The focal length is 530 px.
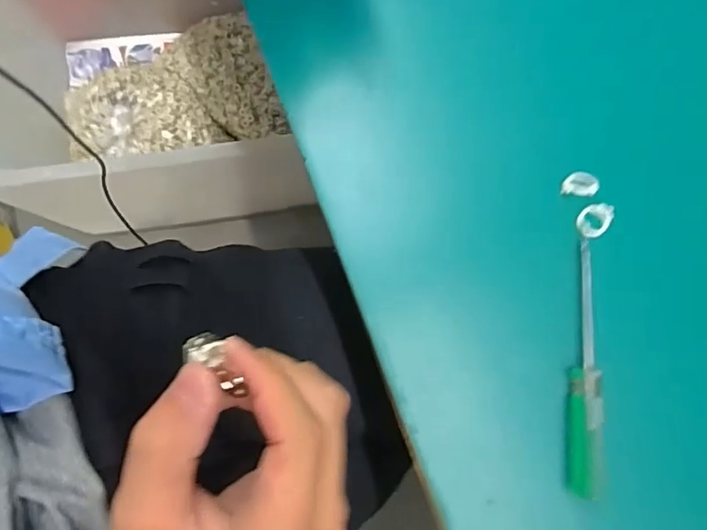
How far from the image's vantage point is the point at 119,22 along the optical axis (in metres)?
1.029

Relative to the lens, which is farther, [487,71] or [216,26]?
[216,26]

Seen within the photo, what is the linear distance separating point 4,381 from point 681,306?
44.5cm

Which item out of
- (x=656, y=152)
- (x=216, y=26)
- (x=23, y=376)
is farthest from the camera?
(x=216, y=26)

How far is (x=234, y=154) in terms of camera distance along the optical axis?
25.23 inches

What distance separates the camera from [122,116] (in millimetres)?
902

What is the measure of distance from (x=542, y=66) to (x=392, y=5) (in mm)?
107

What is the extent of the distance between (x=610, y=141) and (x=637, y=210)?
0.176 feet

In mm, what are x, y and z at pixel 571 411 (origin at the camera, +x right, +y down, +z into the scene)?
(101, 68, 246)

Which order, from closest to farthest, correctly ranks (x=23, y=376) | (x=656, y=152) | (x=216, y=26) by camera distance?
(x=23, y=376), (x=656, y=152), (x=216, y=26)

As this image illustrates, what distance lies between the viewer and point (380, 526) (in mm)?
1014

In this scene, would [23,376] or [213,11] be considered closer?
[23,376]

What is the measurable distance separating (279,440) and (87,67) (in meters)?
1.108

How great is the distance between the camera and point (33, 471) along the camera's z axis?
1.025 feet

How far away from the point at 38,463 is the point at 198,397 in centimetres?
20.4

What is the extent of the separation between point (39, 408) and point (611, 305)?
1.276ft

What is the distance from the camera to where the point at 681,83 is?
338 millimetres

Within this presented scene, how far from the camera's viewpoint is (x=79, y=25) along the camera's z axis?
3.337 feet

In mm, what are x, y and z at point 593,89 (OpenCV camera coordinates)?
(158, -115, 350)

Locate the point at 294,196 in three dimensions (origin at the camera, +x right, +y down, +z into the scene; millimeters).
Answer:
(-87, -100, 778)

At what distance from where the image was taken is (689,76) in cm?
33.6

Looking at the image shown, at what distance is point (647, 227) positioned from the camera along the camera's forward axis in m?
0.376

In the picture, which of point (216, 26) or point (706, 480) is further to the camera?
point (216, 26)
